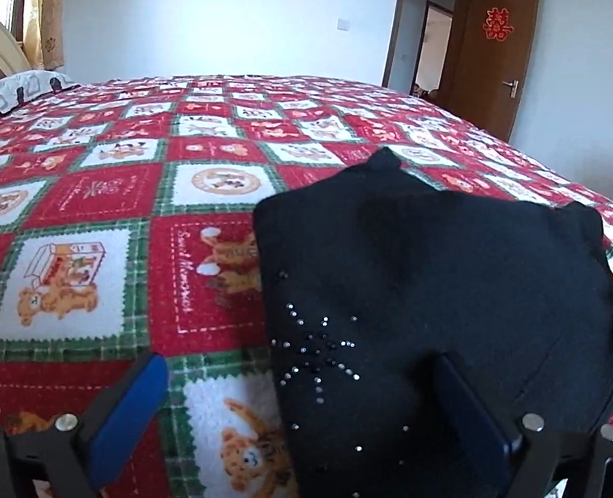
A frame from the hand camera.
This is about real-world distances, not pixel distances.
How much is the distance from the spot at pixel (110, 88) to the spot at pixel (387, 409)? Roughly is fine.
approximately 1126 mm
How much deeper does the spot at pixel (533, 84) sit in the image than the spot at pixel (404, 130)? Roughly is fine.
approximately 1308 mm
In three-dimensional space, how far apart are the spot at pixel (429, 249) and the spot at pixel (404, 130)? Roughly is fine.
approximately 475 mm
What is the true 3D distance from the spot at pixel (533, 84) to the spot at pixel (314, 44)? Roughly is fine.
approximately 1797 mm
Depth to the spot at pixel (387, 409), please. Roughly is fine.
approximately 93 mm
